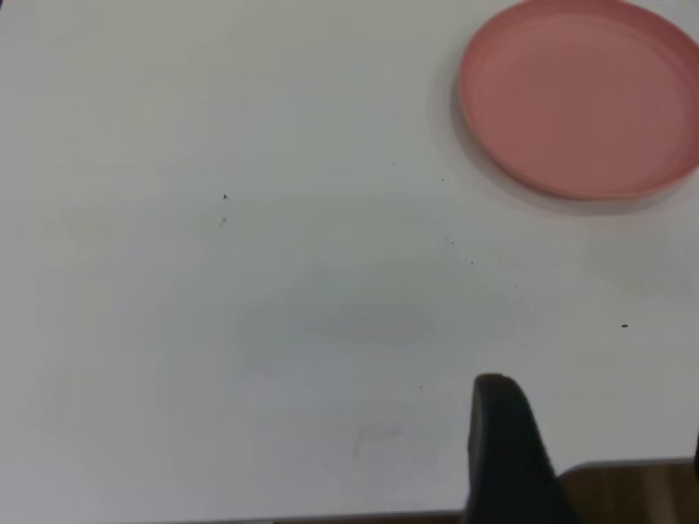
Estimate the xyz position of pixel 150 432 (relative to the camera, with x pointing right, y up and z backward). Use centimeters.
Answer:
(-13.0, -10.3, -42.3)

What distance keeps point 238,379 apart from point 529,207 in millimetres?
241

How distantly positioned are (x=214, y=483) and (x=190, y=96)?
30.1cm

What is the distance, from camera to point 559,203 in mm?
491

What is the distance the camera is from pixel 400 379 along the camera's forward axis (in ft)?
1.430

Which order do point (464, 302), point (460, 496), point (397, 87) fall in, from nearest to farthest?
point (460, 496)
point (464, 302)
point (397, 87)

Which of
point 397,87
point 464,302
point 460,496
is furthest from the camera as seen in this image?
point 397,87

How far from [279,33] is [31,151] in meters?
0.219

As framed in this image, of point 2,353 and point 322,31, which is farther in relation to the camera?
point 322,31

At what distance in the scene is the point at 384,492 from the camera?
16.02 inches

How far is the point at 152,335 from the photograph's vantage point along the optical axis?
1.476 ft

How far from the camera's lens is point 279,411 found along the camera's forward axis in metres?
0.428

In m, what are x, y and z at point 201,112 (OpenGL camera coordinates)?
(-0.123, 0.124, -0.530)

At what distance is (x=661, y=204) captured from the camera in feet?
1.611

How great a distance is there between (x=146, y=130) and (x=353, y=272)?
0.202 meters

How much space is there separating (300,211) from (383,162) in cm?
7.5

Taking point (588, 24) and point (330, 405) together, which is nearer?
point (330, 405)

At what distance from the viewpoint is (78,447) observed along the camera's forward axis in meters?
0.420

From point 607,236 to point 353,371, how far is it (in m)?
0.207

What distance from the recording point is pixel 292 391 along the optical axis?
0.433m

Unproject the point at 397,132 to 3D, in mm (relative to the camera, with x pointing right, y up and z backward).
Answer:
(31, 107, -522)

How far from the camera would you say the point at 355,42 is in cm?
56.2

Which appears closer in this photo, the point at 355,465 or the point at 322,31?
the point at 355,465
